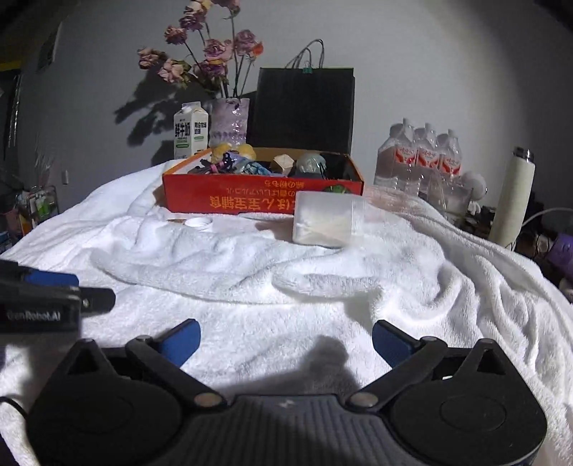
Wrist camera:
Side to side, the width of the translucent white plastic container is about 67 mm.
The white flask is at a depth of 352 mm.
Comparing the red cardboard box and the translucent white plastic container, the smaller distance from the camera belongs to the translucent white plastic container.
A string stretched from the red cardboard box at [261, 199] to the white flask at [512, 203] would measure 455 mm.
